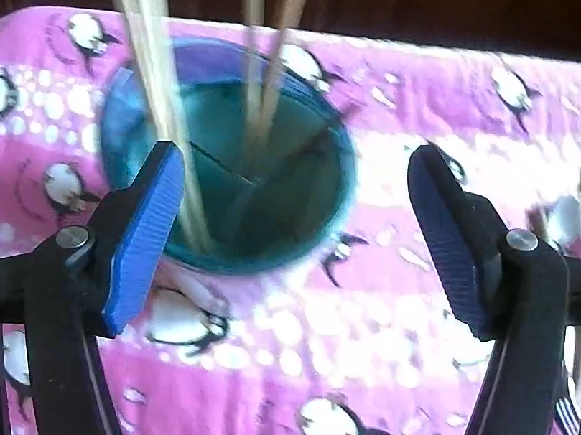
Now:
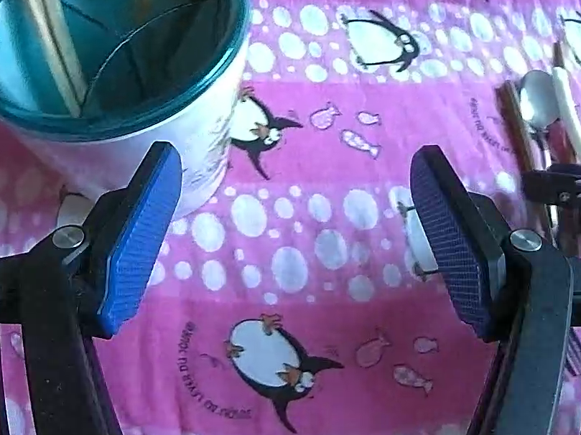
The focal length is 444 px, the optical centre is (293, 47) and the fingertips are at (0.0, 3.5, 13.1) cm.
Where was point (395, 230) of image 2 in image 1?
[438, 331]
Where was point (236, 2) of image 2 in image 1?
[345, 165]
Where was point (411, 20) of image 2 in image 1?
[460, 149]
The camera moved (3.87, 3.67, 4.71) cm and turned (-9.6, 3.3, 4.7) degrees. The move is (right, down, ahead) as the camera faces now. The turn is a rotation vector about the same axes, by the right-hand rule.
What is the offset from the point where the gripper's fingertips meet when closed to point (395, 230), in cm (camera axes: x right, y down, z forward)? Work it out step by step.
Match in image 1: (438, 331)
Lens distortion: too large to triangulate
Depth ~ 22.2 cm
Right of the camera ~ 5.5 cm
Down from the camera ~ 10.0 cm
Offset = (right, down, depth) - fingertips = (5.5, 10.0, 22.2) - (0.0, 3.5, 13.1) = (5.5, 6.5, 9.1) cm
Would closing now pinch that exact spot? no
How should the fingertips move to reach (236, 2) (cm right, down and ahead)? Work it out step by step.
Match in image 1: (345, 165)
Lens distortion: small
Corrected for the turn = (345, 165) rotated by (9.6, -3.3, -4.7) degrees = (324, 84)
Disparity in x = 324 - 236 = 88 px
Pixels from centre = 324 - 293 = 31 px
Depth = (focal length * move right - pixels from centre * move ahead) / disparity = (444 * 3.87 - 31 * 4.71) / 88 = (1718.28 - 146.01) / 88 = 1572.27 / 88 = 17.9 cm
Right of the camera = (x - centre x) * depth / focal length = (236 - 293) * 17.9 / 444 = -2.3 cm
Down from the camera = (y - centre y) * depth / focal length = (2 - 47) * 17.9 / 444 = -1.8 cm
Offset = (right, down, depth) - fingertips = (-2.3, -1.8, 17.9) - (0.0, 3.5, 13.1) = (-2.3, -5.3, 4.8) cm
Would closing now pinch that exact spot? no
